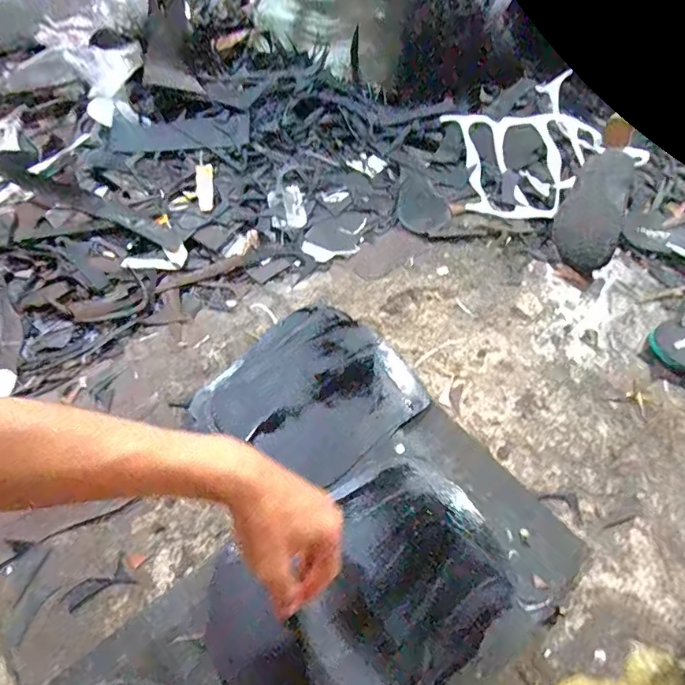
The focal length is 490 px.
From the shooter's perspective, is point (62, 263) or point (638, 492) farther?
point (62, 263)

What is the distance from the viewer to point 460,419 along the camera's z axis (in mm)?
671

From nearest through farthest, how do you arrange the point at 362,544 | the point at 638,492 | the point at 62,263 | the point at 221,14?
the point at 362,544
the point at 638,492
the point at 62,263
the point at 221,14

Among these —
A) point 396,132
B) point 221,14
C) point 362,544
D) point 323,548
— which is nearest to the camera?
point 323,548

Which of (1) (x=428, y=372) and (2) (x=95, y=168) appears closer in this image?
(1) (x=428, y=372)

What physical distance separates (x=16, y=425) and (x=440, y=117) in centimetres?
94.4

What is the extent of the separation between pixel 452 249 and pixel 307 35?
1.825 feet

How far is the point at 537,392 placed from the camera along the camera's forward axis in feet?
2.302

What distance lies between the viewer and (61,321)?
0.735 metres

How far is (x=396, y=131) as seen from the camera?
3.179 feet

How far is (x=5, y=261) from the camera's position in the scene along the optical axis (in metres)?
0.775

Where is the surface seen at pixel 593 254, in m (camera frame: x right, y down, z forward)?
(0.424, -0.149, 0.819)

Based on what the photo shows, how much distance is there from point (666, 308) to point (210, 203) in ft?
2.588

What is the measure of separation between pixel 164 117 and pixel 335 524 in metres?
0.848

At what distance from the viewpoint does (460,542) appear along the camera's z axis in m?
0.488

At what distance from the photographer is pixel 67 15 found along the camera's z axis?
108.9 cm

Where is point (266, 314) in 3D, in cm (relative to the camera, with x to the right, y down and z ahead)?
(-11.4, -4.3, 73.6)

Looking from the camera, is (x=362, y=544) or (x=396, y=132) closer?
(x=362, y=544)

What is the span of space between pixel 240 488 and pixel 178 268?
56.0cm

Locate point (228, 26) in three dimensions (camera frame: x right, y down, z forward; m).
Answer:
(-0.267, -0.738, 1.142)

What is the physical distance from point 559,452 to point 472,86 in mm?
740

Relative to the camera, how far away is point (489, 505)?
604 millimetres

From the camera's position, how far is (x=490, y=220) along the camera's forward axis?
0.865 m
